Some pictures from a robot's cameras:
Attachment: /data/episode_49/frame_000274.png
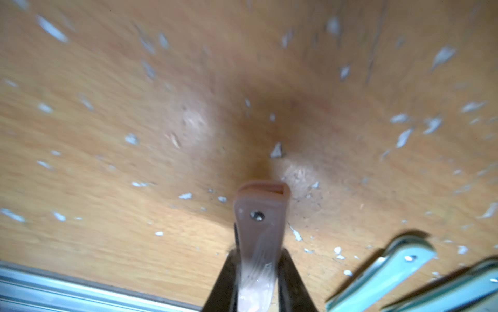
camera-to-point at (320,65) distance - 6.5 cm
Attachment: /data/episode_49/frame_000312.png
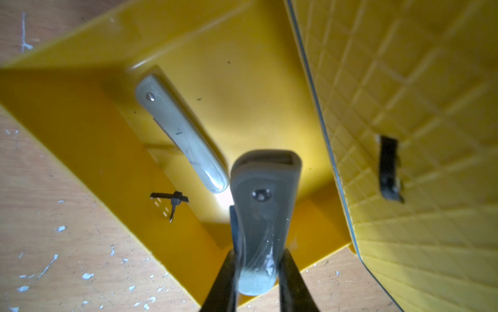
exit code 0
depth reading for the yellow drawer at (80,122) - 9.6 cm
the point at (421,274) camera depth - 7.3 cm
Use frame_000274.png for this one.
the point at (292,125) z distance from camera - 7.6 cm
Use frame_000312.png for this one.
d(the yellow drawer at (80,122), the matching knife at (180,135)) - 5.9 cm
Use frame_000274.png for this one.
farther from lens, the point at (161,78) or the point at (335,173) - the point at (335,173)
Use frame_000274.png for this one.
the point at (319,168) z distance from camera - 8.6 cm
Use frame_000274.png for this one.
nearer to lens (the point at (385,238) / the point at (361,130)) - the point at (361,130)
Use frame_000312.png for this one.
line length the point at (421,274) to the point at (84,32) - 17.3 cm
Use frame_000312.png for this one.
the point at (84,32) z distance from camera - 7.5 cm
